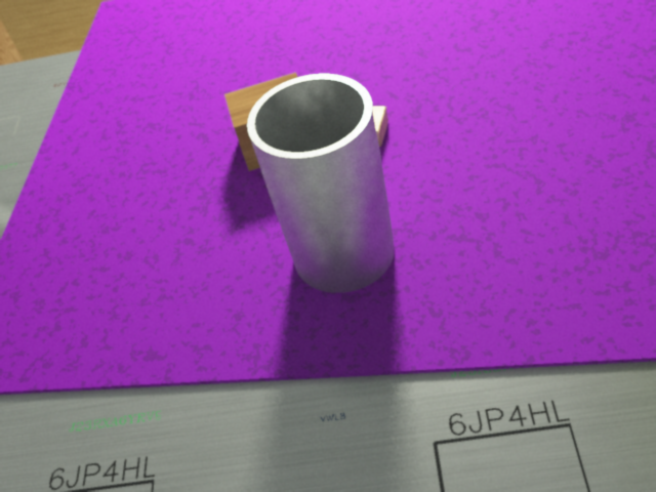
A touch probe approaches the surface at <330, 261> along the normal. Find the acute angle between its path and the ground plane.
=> roughly 1 deg
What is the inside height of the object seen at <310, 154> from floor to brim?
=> roughly 8 cm
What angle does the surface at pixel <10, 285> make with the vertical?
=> roughly 90 deg
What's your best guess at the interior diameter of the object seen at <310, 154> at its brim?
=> roughly 4 cm
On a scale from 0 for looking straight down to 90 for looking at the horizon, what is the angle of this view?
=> roughly 42 deg
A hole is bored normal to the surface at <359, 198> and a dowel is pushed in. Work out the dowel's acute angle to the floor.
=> roughly 0 deg
